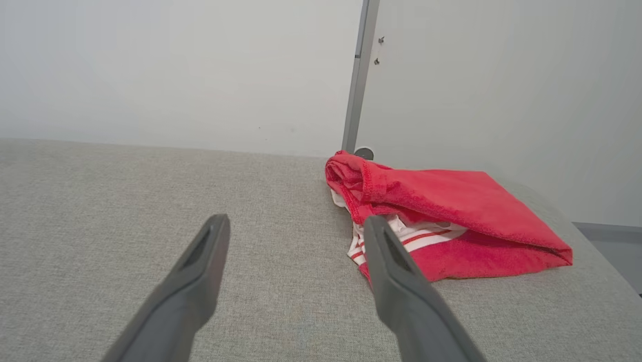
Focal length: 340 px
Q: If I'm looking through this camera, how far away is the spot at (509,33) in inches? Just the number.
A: 26.7
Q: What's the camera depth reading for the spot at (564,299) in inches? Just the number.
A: 11.5
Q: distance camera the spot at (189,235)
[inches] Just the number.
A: 11.5
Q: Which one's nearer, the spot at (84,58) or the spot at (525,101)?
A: spot at (84,58)
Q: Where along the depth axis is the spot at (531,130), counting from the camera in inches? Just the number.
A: 30.8
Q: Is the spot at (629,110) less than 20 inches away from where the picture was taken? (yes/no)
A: No
